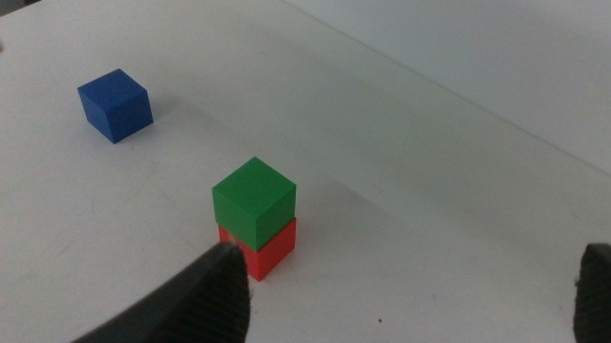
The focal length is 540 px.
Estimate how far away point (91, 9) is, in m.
0.755
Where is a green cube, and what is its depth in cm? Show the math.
Position in the image: (254, 197)
Opposite edges: (226, 229), (281, 174)
Apparent size = √((281 - 226)² + (229 - 174)²) = 78 px
Actual size ≈ 7.0 cm
Distance from the camera = focal length × actual size / apparent size = 540 × 7.0 / 78 = 48.5 cm
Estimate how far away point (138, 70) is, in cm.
68.7
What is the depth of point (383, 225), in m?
0.586
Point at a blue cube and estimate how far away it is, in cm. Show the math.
Position in the image: (114, 97)
Opposite edges: (87, 120), (145, 91)
Apparent size = √((145 - 87)² + (120 - 91)²) = 65 px
Actual size ≈ 7.5 cm
Distance from the camera = focal length × actual size / apparent size = 540 × 7.5 / 65 = 62.3 cm
